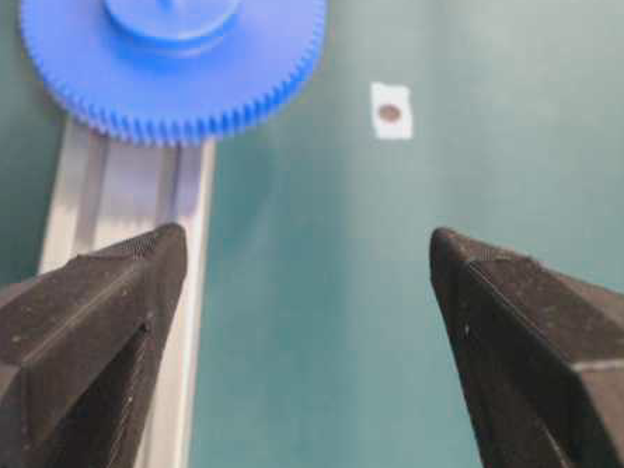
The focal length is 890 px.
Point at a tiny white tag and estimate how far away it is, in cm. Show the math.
Position in the image: (390, 100)
Opposite edges: (372, 111), (411, 111)
Span in pixels = 411 - 372 = 39 px
Physical span ≈ 1.9 cm
Depth = focal length * physical span / span in pixels = 890 * 1.9 / 39 = 43.4 cm
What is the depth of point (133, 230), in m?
0.354
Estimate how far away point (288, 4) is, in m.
0.370
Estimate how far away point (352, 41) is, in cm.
45.0
